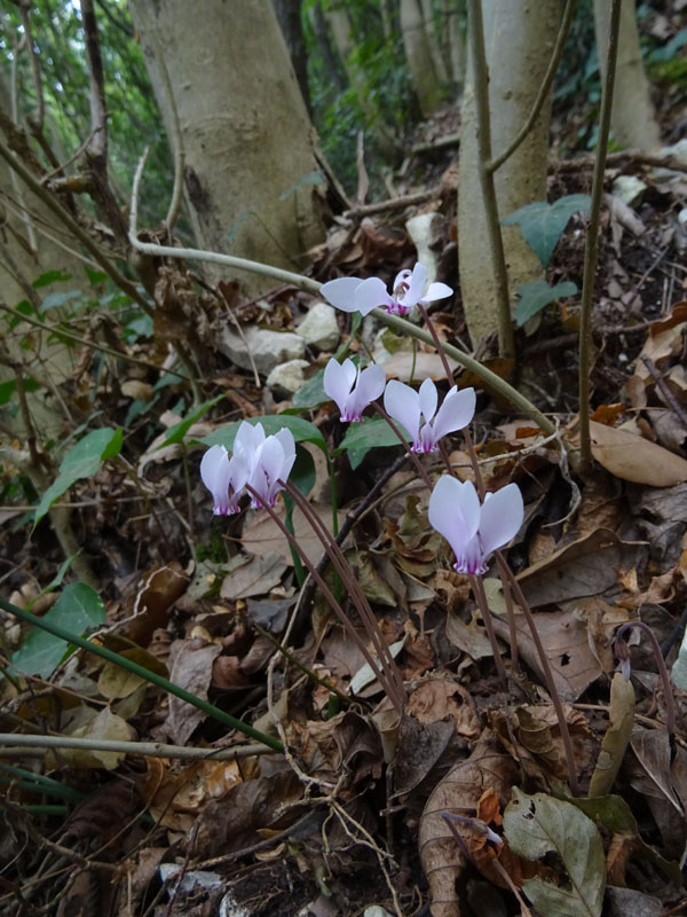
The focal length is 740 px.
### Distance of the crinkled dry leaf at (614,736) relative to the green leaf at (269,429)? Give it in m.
About 0.160 meters apart.

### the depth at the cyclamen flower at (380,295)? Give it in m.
0.224 meters or so.

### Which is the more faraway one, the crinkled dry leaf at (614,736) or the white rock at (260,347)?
The white rock is deeper.

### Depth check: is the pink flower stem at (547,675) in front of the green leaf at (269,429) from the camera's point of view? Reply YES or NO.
YES

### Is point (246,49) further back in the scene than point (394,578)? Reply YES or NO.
YES

